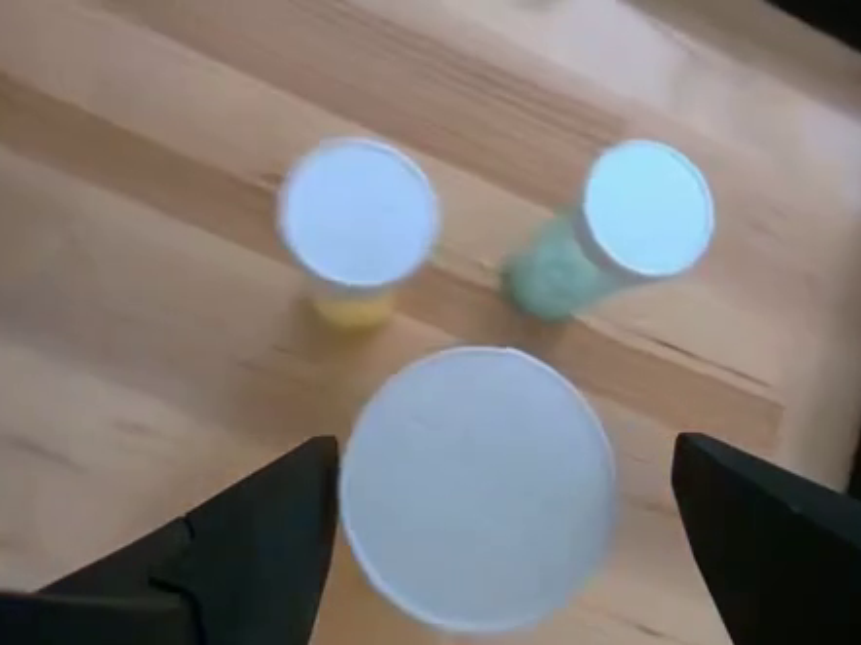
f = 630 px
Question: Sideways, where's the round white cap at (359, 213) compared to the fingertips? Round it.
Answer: Left by 1 inch.

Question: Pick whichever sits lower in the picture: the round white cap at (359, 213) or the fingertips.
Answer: In the picture, the fingertips appear lower than the round white cap at (359, 213).

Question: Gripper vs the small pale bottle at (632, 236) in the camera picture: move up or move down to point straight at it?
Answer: Up.

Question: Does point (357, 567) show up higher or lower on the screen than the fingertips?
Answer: In the picture, point (357, 567) appears lower than the fingertips.

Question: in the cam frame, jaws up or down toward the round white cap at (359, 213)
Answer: Up.

